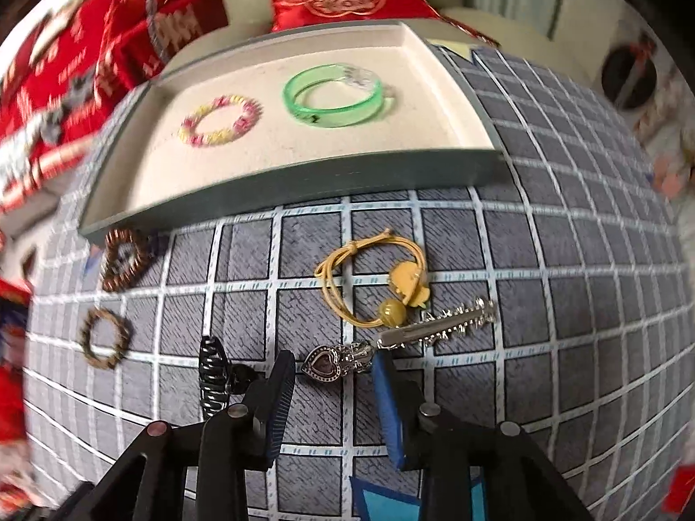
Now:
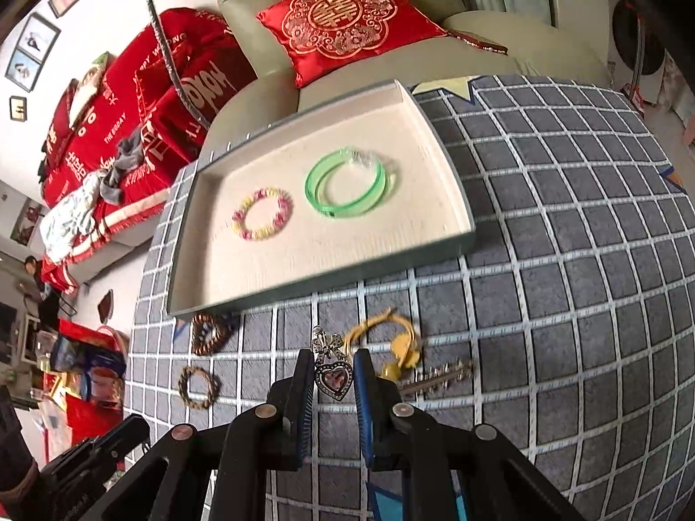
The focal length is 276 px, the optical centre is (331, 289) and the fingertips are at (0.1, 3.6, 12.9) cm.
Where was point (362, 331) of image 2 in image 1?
[347, 254]
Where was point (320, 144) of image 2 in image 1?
[304, 64]
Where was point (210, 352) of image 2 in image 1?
[123, 288]
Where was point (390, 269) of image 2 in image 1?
[385, 185]
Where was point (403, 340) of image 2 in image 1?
[408, 270]
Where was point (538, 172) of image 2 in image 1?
[541, 135]
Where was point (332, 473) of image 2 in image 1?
[301, 465]
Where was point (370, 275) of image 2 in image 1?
[358, 190]
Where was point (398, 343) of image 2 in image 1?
[401, 275]
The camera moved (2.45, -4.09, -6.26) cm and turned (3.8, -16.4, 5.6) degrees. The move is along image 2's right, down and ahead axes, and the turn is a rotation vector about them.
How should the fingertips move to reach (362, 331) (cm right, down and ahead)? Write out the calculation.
In image 1: (347, 254)
Lens distortion: small
Corrected for the turn = (347, 254) rotated by (-3.8, 16.4, -5.6) degrees = (427, 266)
Shift in x = 427 - 362 = 65 px
Pixels from centre = 427 - 331 = 96 px
Depth = (focal length × move right - pixels from centre × move ahead) / shift = (276 × 2.45 - 96 × (-6.26)) / 65 = (676.2 - (-600.96)) / 65 = 1277.16 / 65 = 19.6 cm
Right of the camera = (x - centre x) × depth / focal length = (362 - 331) × 19.6 / 276 = 2.2 cm
Down from the camera = (y - centre y) × depth / focal length = (331 - 289) × 19.6 / 276 = 3.0 cm
From the fingertips = (right, down, depth) - fingertips = (2.2, 3.0, 19.6) - (0.1, 3.6, 12.9) = (2.1, -0.6, 6.7) cm
Between the fingers? no
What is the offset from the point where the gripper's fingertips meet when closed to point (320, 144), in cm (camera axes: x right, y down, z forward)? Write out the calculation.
In image 1: (304, 64)
Lens distortion: too large to triangulate
Depth by eye ≈ 28.0 cm
Right of the camera ≈ -1.2 cm
Down from the camera ≈ -16.3 cm
From the fingertips = (right, down, depth) - fingertips = (-1.2, -16.3, 28.0) - (0.1, 3.6, 12.9) = (-1.3, -19.9, 15.1) cm
Between the fingers? no
